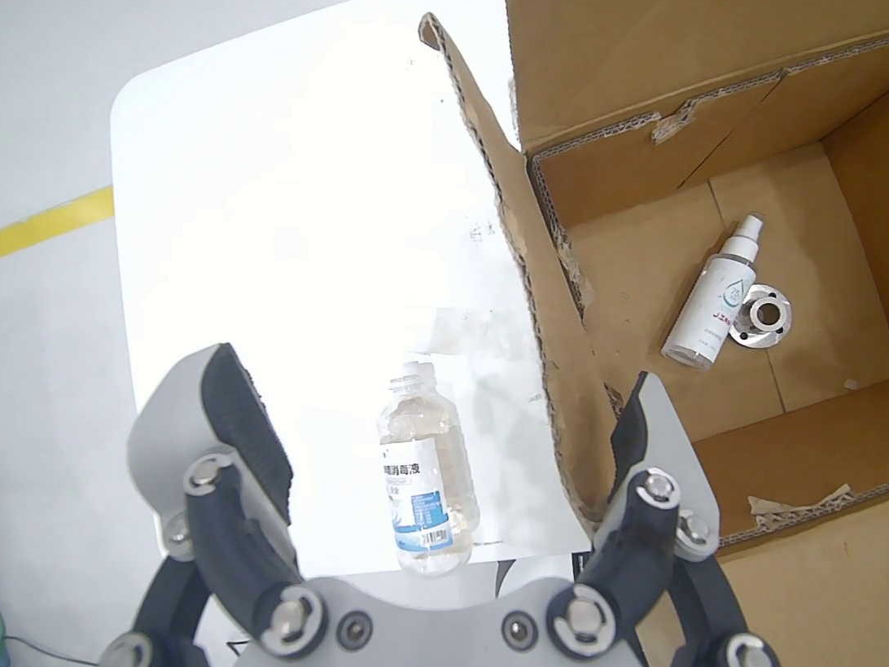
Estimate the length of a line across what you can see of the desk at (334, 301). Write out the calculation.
Actual size ≈ 58.6 cm
Edges: (291, 21), (376, 570)
Size in the image = sqrt((376 - 291)^2 + (570 - 21)^2) = 556 px
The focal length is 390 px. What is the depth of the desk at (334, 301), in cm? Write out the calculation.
Depth = focal length * actual size / size in the image = 390 * 58.6 / 556 = 41.1 cm
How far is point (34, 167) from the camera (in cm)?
116.5
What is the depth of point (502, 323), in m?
0.37
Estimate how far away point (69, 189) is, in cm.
114.3
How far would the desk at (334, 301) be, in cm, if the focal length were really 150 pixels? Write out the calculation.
Depth = focal length * actual size / size in the image = 150 * 58.6 / 556 = 15.8 cm
